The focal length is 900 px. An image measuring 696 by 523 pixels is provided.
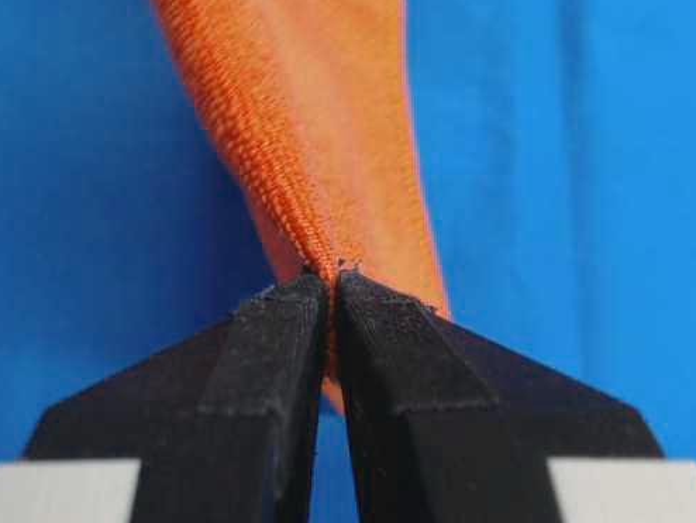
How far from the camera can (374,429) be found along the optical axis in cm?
12.2

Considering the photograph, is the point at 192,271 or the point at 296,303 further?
the point at 192,271

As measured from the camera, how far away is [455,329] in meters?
0.125

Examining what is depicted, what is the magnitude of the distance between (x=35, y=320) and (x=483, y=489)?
25.5 cm

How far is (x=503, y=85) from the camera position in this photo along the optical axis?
34.9cm

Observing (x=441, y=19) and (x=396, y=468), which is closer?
(x=396, y=468)

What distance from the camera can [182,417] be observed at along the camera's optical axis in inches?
3.59

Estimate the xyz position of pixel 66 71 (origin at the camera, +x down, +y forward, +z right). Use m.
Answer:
(-0.072, 0.333, -0.106)

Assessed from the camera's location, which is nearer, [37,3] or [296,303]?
[296,303]

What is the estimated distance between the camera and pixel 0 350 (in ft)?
1.005

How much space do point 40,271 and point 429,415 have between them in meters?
0.250

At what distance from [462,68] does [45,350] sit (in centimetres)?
18.7

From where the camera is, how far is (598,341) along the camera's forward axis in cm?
33.1

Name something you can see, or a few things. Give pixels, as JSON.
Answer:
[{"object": "orange towel", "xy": [295, 83]}]

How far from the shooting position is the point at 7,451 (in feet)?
0.982

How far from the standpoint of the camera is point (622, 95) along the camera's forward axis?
0.354 metres

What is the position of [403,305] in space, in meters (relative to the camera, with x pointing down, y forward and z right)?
(0.007, 0.135, 0.008)

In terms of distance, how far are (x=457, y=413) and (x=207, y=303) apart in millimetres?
232
